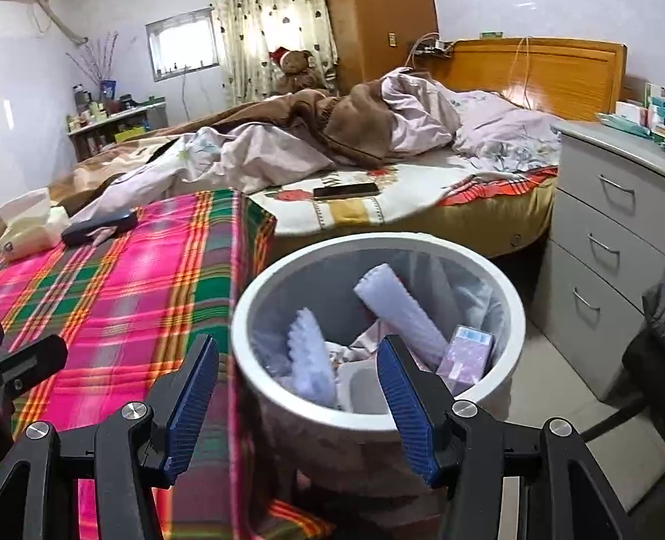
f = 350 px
<question>Depth to the spot at (162,409), please. Reply in plain English.</question>
<answer>The spot at (162,409) lies at roughly 73 millimeters from the camera.</answer>
<question>Estimate depth: the spot at (116,447). Reply in plain English.</question>
<answer>The range from the camera to the spot at (116,447) is 57 millimeters.</answer>
<question>From where this photo was taken, how far away is the spot at (133,383)? Reply in plain English.</question>
<answer>The camera sees the spot at (133,383) at a depth of 223 millimeters.</answer>
<question>delta depth the spot at (371,68) vs the spot at (463,166)? Reply in plain English.</question>
<answer>The spot at (371,68) is farther from the camera than the spot at (463,166) by 889 millimeters.</answer>
<question>Tell me the distance from the viewpoint to the spot at (66,40). Reply in plain English.</question>
<answer>The z-distance from the camera to the spot at (66,40) is 1672 millimeters.</answer>
<question>What's the camera's distance to the spot at (449,167)? Reply in plain English.</question>
<answer>Relative to the camera, the spot at (449,167) sits at a depth of 932 millimeters.</answer>
<question>Could you tell me how far apart the spot at (371,68) and the spot at (162,409) really are? Reply in plain English.</question>
<answer>Measured point to point, the spot at (371,68) and the spot at (162,409) are 2167 millimeters apart.</answer>
<question>Compute the norm of the vector from the spot at (449,167) to the spot at (66,40). Reply in plain English.</question>
<answer>In the real scene, the spot at (449,167) and the spot at (66,40) are separated by 2951 millimeters, point to point.</answer>
